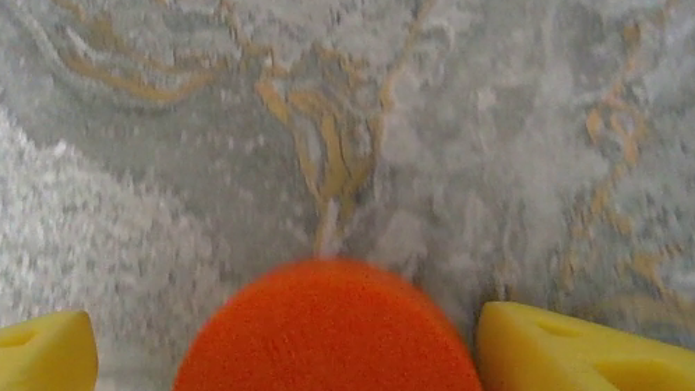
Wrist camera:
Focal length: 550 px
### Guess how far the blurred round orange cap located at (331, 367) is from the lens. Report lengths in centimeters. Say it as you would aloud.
eight centimetres

